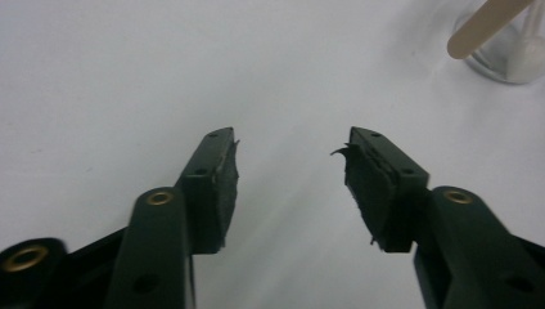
Is point (477,67) or is the wooden stick at (478,26) the farther one from the camera?
point (477,67)
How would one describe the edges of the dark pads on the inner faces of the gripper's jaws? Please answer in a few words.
Ragged and frayed
How much is the distance from the wooden stick at (478,26) to point (279,120)?
5.0 inches
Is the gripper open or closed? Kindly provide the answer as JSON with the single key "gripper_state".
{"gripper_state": "open"}
Which one is more in the foreground, point (36,161) or point (359,56)?
point (36,161)
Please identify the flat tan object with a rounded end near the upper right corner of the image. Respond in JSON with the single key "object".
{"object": "wooden stick"}
